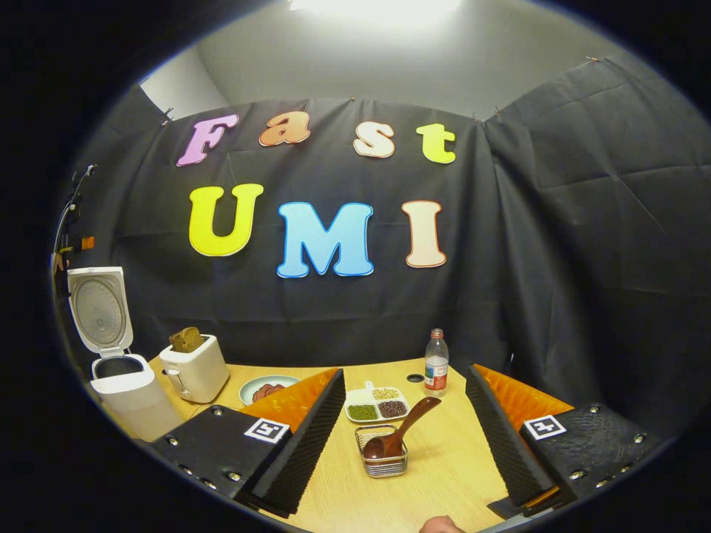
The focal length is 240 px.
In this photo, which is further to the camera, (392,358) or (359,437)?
(392,358)

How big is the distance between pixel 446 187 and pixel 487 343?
766 mm

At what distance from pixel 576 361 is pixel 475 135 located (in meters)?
1.245

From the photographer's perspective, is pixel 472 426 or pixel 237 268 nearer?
pixel 472 426

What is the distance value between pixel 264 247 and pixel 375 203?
459mm

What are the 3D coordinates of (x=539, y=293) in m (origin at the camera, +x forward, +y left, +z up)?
(0.624, -0.614, -0.104)

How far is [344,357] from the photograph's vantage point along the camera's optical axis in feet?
2.766

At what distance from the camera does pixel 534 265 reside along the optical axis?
0.661 metres

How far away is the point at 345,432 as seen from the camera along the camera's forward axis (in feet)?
1.308

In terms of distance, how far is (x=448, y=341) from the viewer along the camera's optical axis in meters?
0.867

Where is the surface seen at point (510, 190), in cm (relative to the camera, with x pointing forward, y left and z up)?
(79.0, -62.6, 37.1)

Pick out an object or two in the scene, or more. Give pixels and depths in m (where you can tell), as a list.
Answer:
- wire chopstick holder (386, 471)
- plate (249, 394): 0.541 m
- wooden spoon (401, 430)
- white rice cooker (122, 385)
- water bottle (436, 363)
- wooden table (439, 474)

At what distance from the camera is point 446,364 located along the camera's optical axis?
506 mm

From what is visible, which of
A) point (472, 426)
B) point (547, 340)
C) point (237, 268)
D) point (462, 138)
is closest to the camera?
point (472, 426)

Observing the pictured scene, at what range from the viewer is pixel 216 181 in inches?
32.30

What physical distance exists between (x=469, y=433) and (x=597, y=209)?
2.592 feet

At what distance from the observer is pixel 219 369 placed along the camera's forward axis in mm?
587

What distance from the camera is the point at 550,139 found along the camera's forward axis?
0.563 meters
